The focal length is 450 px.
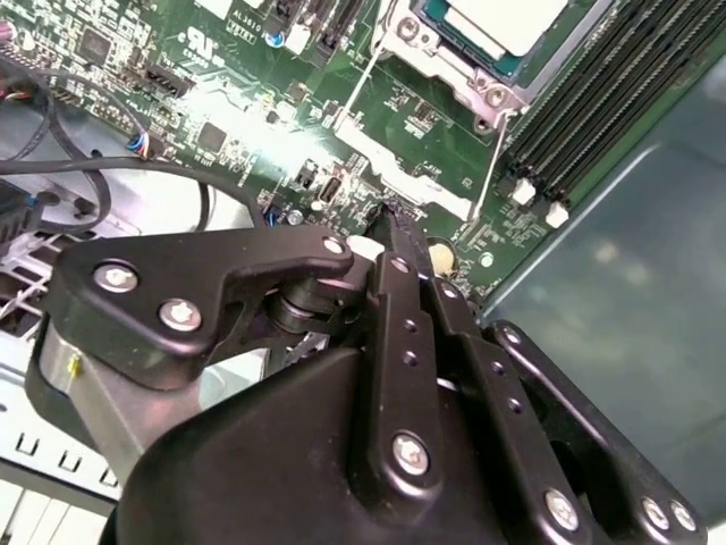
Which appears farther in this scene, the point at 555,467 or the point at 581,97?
the point at 581,97

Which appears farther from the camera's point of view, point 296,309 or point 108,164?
point 108,164

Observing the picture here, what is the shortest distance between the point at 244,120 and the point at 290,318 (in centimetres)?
12.8

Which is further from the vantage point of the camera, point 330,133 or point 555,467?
point 330,133

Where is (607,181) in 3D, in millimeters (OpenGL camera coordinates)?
(116, 41, -210)

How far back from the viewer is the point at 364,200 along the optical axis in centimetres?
22.3

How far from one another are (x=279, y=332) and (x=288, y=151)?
0.122 m

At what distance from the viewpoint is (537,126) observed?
7.87 inches

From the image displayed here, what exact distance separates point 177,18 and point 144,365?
17.2cm

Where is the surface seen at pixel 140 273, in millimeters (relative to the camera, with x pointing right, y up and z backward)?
(-38, -1, -77)

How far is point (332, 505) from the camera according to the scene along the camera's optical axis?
2.38 inches

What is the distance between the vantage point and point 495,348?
0.107m

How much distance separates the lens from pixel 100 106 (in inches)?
8.02

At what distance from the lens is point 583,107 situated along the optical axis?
195 millimetres

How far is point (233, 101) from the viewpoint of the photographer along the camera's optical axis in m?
0.201

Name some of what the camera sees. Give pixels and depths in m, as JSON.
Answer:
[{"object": "cpu", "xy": [498, 21], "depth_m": 0.175}]

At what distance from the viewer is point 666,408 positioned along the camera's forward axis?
0.792 feet

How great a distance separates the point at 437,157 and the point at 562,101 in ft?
0.190
